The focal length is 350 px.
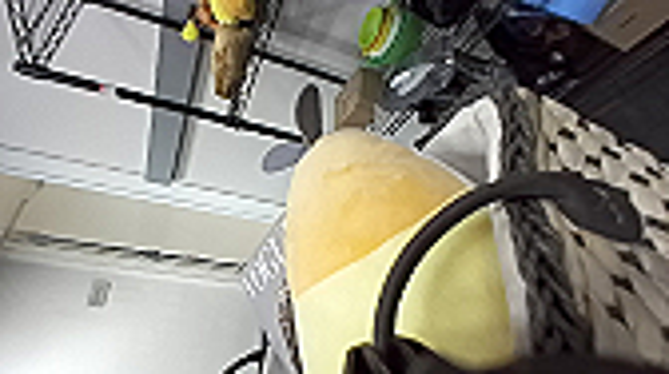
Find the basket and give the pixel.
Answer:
(607,292)

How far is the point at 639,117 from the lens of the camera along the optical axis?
0.655 m

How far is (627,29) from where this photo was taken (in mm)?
674

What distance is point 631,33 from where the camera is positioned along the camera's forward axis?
26.62 inches

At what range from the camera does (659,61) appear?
2.110ft
